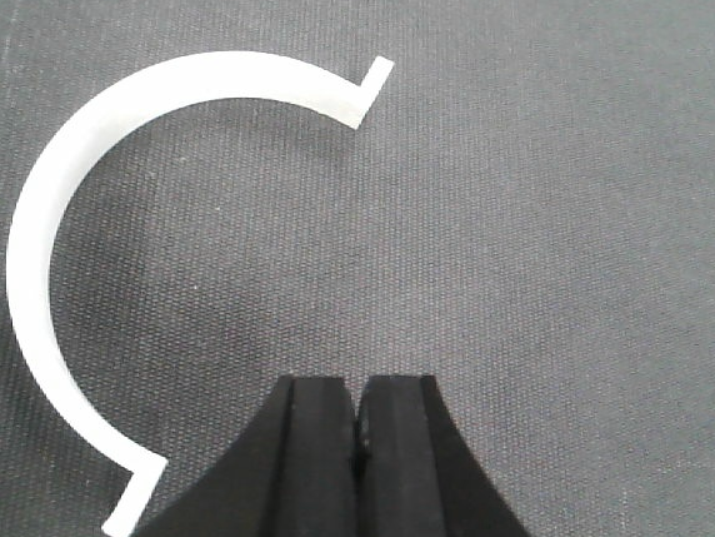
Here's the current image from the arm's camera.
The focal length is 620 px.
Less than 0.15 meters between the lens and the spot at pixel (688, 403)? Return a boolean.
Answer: false
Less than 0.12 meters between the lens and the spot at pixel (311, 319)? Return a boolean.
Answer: false
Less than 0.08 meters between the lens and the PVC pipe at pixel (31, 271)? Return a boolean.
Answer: false
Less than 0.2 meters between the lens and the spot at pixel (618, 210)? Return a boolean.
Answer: false
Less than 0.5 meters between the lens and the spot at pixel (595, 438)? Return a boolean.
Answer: true
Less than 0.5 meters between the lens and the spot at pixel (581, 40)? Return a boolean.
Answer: true
